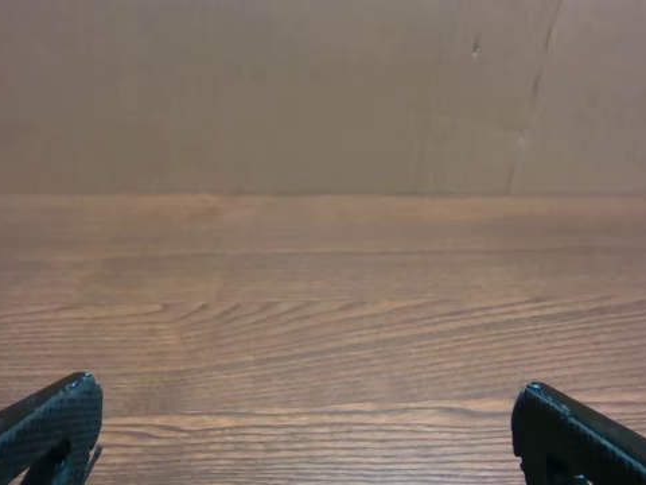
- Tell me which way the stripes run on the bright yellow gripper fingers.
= The fingers are dark, not yellow.
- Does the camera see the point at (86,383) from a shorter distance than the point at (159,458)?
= Yes.
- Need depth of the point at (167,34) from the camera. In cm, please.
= 51.4
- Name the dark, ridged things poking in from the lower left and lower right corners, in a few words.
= gripper fingers
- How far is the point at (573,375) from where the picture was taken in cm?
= 34.6
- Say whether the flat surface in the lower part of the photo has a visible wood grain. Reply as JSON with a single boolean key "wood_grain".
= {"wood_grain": true}
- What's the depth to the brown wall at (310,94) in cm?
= 56.8
